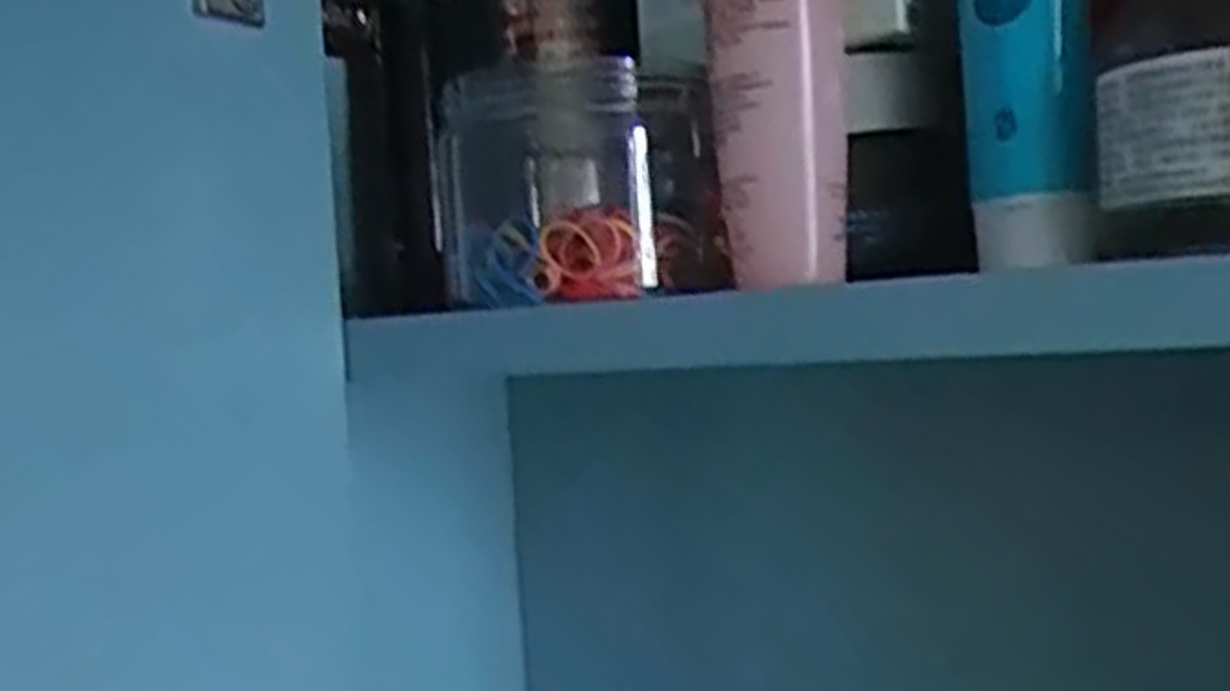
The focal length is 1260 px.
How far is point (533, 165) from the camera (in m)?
0.316
